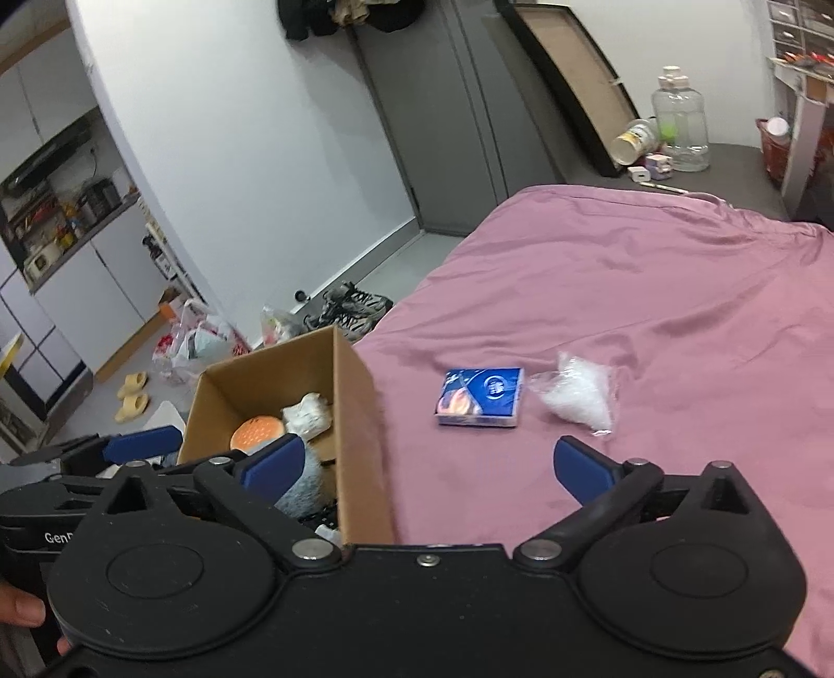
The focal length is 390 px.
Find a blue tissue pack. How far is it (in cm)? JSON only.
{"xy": [473, 396], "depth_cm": 33.7}
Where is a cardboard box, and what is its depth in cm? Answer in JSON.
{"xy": [267, 379], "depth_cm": 35.9}
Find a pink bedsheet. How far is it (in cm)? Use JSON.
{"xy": [708, 304], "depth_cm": 31.8}
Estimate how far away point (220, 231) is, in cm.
111.3
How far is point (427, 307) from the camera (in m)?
0.47
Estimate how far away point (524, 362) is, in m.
0.36
